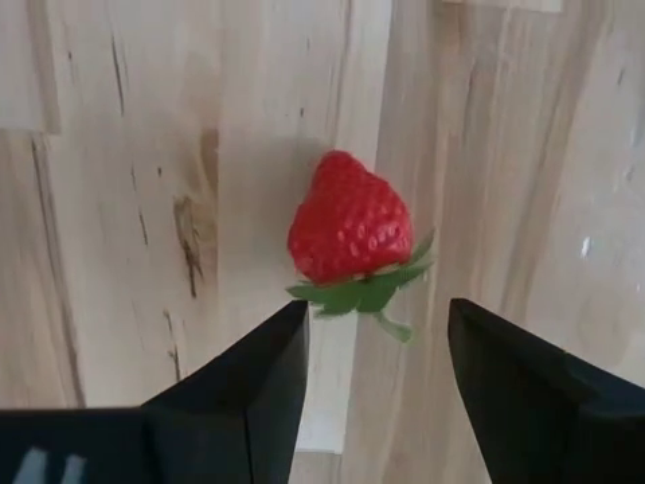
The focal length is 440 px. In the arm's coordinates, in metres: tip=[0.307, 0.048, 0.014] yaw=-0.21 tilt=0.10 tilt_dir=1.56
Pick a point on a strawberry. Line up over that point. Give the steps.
Strawberry: at (356, 261)
Where the gripper would land: (381, 282)
Gap right in the image ≈ -0.007 m
Gap up in the image ≈ 0.015 m
Image right, in the arm's axes = (cos(yaw), sin(yaw)) = (cos(-0.21), sin(-0.21)) = (0.978, -0.208)
Image up, in the arm's axes = (-sin(yaw), cos(yaw)) = (0.208, 0.978)
Move = gap right × image right + gap up × image up = -0.007 × (0.978, -0.208) + 0.015 × (0.208, 0.978) = (-0.004, 0.016) m
New position = tip + move = (0.307, 0.048) + (-0.004, 0.016) = (0.303, 0.064) m
Distance to move = √((-0.004)² + 0.016²) = 0.016 m
Lined up before moving (within 0.02 m)? 0.016 < 0.02, so yes
